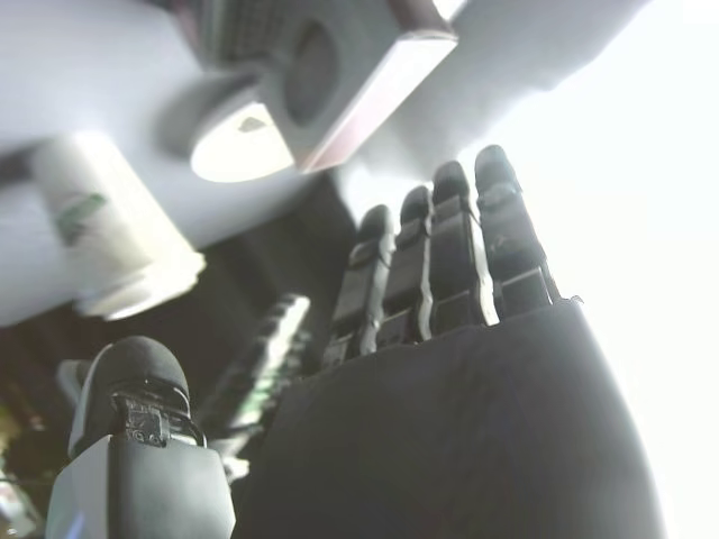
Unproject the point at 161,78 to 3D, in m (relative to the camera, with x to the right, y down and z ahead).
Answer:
(-0.152, -0.142, 0.249)

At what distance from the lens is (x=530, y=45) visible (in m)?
0.418

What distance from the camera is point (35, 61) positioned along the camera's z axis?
18.4 cm

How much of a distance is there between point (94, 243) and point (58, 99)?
91 millimetres

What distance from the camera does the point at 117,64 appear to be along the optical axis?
21.7 centimetres

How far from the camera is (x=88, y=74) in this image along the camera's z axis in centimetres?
21.1

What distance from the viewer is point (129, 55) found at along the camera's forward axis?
215 mm

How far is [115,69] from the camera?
0.219m

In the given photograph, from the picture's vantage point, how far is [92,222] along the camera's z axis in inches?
10.05

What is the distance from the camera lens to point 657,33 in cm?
35.1

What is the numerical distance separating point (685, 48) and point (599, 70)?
7.7 cm

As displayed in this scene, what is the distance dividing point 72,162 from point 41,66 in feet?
0.287

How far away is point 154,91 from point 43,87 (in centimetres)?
6.8

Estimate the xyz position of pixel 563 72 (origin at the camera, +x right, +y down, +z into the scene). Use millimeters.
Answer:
(204, -245, 419)

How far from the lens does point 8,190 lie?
10.61 inches

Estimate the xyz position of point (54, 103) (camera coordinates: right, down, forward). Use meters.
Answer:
(-0.199, -0.111, 0.217)
